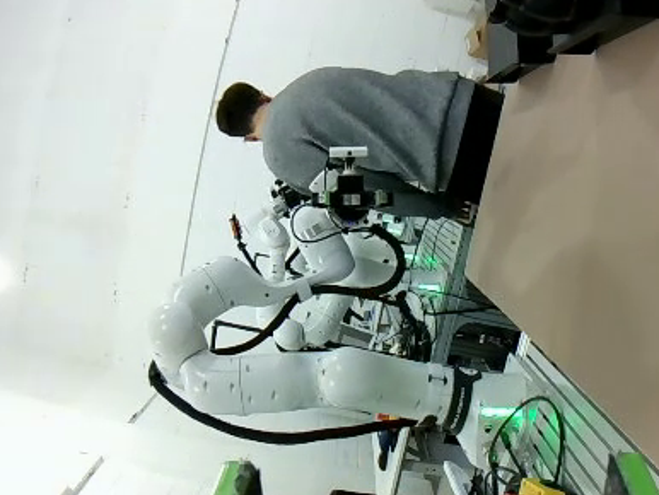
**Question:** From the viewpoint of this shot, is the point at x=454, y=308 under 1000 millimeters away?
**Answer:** no

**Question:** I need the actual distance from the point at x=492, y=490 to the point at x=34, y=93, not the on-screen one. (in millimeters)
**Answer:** 5288 millimeters

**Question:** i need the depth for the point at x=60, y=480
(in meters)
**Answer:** 3.698 meters

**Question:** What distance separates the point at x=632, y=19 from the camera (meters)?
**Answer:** 0.602 meters

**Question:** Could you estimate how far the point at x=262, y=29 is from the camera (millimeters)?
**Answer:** 5256 millimeters

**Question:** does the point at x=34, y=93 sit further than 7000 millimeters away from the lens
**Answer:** no

